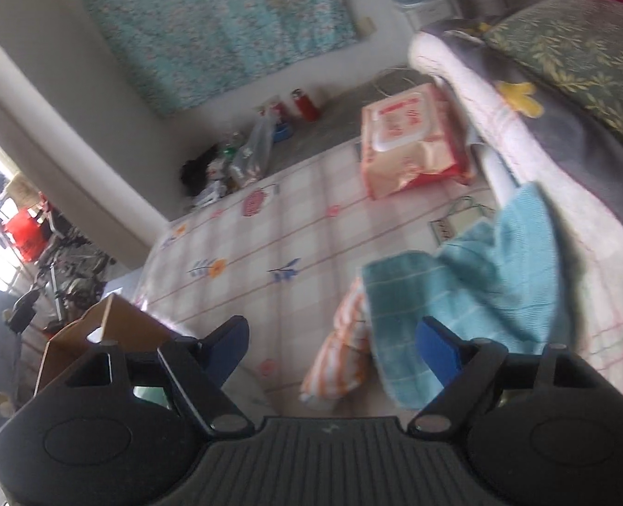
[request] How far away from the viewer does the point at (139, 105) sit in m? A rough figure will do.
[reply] 1.7m.
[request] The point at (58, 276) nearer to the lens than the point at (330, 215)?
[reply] No.
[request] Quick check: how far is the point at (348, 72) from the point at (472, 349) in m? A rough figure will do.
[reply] 1.9m.
